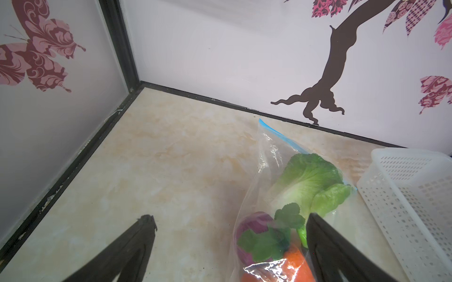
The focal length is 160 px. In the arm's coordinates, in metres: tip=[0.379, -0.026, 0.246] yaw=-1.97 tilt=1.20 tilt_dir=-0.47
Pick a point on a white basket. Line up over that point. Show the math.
White basket: pixel (397, 199)
Going straight down, the gripper lands at: (203, 264)
Offset right in the image ≈ 0.368 m
Offset up in the image ≈ 0.090 m
Image right, in the arm's axes = (cos(yaw), sin(yaw)) = (cos(-1.97), sin(-1.97)) = (-0.389, -0.921)
Image up, in the arm's axes = (-sin(yaw), cos(yaw)) = (0.921, -0.389)
Move = offset right × image right + offset up × image up = 0.368 × (-0.389, -0.921) + 0.090 × (0.921, -0.389) = (-0.060, -0.374) m
Goal = tip + move = (0.379, -0.026) + (-0.060, -0.374) = (0.319, -0.400) m
Length of the move = √((-0.060)² + (-0.374)²) = 0.379 m
Lined up already (within 0.02 m)? 0.379 ≥ 0.02, so no
